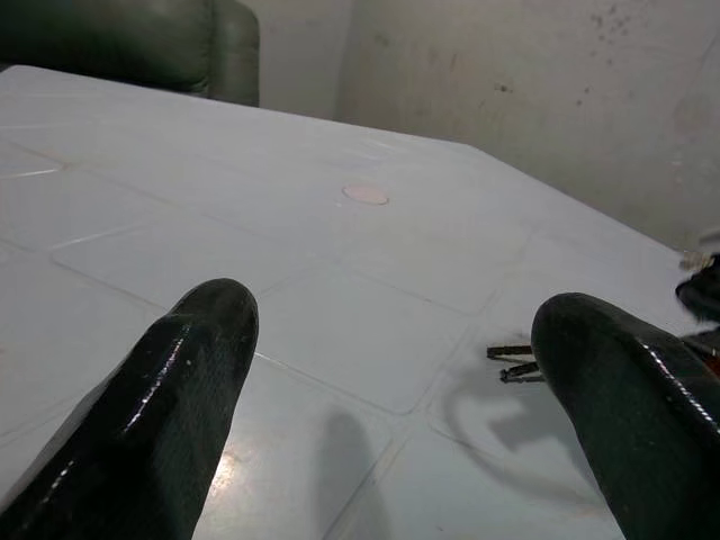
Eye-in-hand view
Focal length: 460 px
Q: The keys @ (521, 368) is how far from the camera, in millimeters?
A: 254
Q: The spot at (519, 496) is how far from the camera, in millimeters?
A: 185
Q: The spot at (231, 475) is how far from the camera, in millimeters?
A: 164
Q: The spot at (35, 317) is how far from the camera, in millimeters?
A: 212
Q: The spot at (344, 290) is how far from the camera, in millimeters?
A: 297
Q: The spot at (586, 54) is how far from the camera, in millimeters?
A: 845
